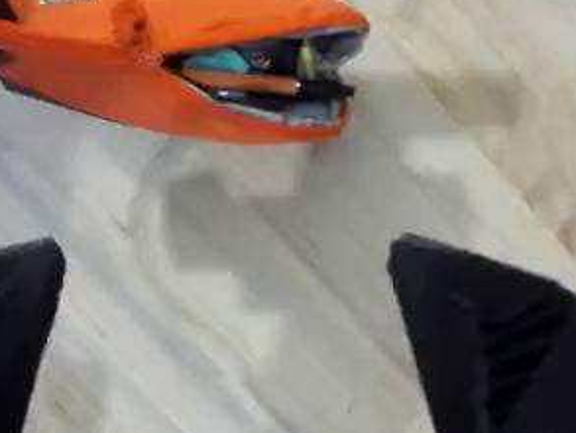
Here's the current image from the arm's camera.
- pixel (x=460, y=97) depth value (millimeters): 474
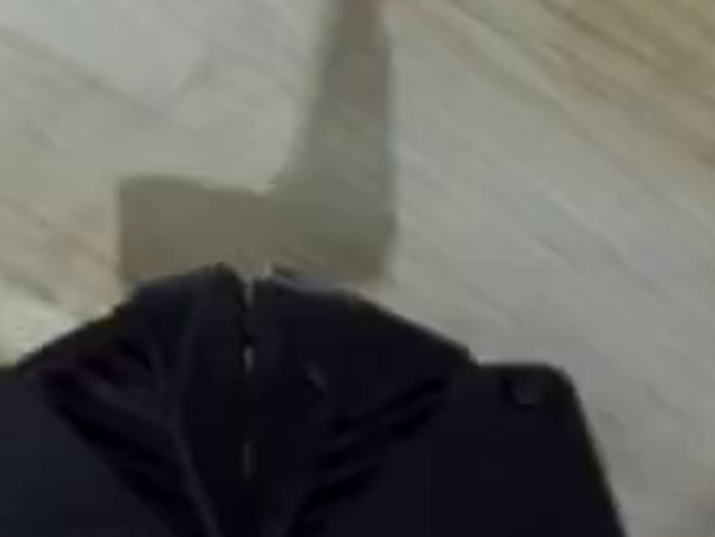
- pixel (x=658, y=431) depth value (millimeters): 249
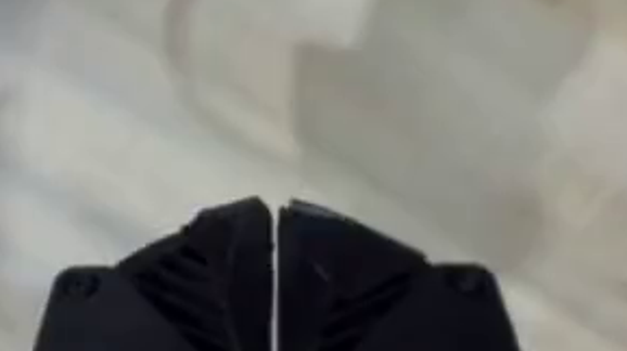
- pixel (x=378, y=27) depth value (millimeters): 414
